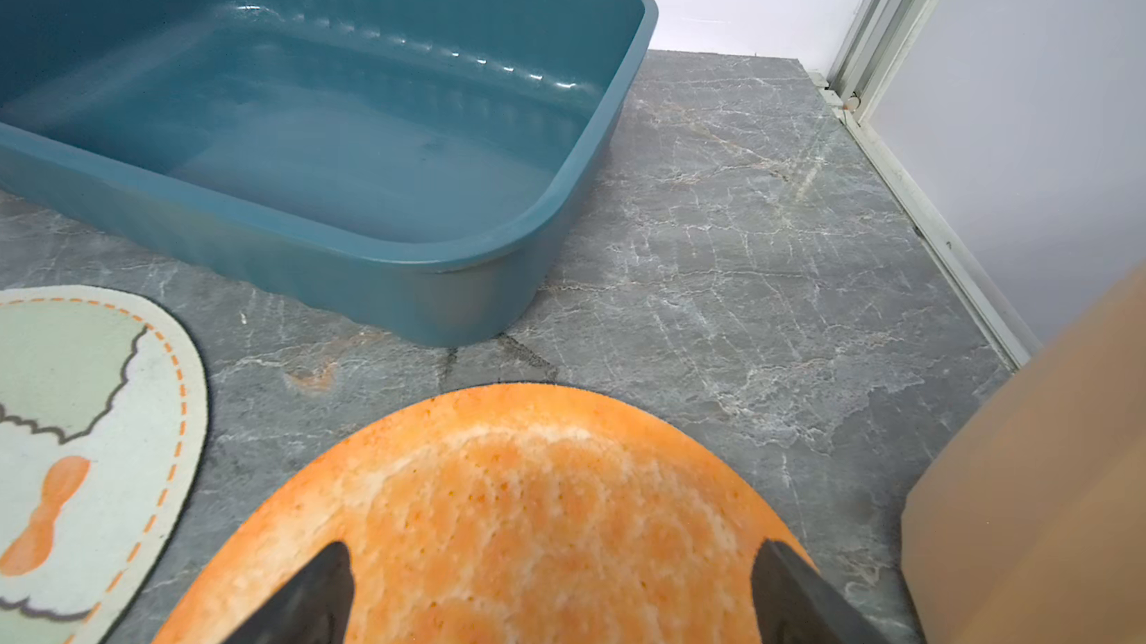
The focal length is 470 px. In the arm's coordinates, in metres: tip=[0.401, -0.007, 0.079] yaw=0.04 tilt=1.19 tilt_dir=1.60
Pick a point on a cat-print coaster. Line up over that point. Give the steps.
Cat-print coaster: at (45, 389)
Where the gripper would land: (543, 634)
Offset right in the picture ≈ -0.198 m
Offset up in the picture ≈ 0.074 m
Picture right, in the arm's axes = (cos(yaw), sin(yaw)) = (cos(0.04), sin(0.04)) = (0.999, 0.040)
Picture up, in the arm's axes = (-sin(yaw), cos(yaw)) = (-0.040, 0.999)
Move = offset right × picture right + offset up × picture up = -0.198 × (0.999, 0.040) + 0.074 × (-0.040, 0.999) = (-0.201, 0.066) m
Goal = tip + move = (0.401, -0.007) + (-0.201, 0.066) = (0.200, 0.059) m
Distance to move = √((-0.201)² + 0.066²) = 0.212 m
Lined up before moving (within 0.02 m)? 0.212 ≥ 0.02, so no
